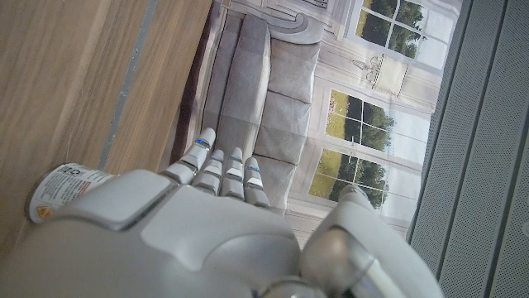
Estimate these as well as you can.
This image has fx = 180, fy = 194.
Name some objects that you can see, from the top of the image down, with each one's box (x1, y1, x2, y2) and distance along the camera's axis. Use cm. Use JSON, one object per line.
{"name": "gray perforated panel", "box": [411, 1, 503, 275], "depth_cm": 117.2}
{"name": "white can", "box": [26, 163, 114, 223], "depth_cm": 18.9}

